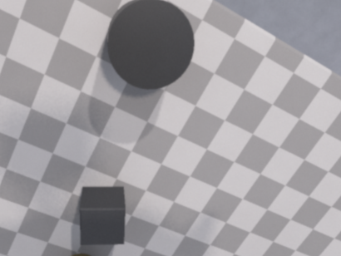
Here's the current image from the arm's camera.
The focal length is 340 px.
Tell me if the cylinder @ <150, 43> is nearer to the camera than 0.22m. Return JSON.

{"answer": true}

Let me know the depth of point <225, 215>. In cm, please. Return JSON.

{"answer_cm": 26.0}

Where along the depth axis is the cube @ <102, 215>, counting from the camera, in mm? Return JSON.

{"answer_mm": 209}

